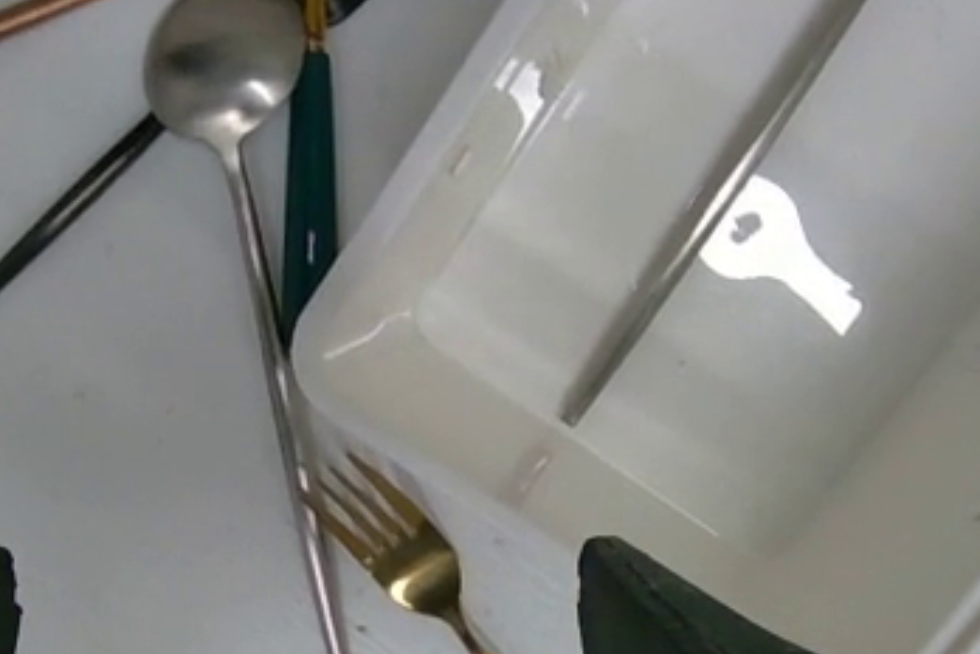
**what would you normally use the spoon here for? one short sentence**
It's normally used for scooping up and eating food.

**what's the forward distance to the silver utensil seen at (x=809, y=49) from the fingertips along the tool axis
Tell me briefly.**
Close to 6.9 in.

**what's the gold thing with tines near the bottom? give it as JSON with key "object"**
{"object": "fork"}

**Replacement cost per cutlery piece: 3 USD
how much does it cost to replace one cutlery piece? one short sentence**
Replacing one cutlery piece costs 3 USD.

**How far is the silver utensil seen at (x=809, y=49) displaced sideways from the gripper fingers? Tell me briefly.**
Something like 5.1 in to the right.

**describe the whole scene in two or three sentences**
A glossy white container sits on a pale surface with a thin silver rod-like item inside it. Several pieces of cutlery in different finishes lie loosely beside it. Dark gripper fingers show at the bottom edge of the view.

